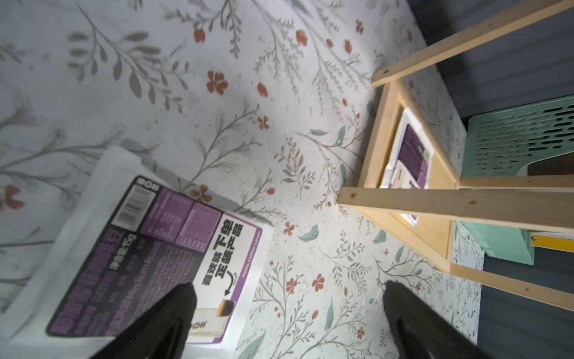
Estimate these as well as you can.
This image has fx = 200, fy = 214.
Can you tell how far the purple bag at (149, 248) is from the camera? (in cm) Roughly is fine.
~11 centimeters
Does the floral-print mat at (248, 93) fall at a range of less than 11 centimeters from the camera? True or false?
False
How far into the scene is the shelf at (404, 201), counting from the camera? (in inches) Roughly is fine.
~7 inches
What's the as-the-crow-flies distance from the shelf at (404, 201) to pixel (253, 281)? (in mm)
~138 millimeters
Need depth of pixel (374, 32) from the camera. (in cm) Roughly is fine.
~27 centimeters
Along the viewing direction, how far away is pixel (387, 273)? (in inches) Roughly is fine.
~11 inches
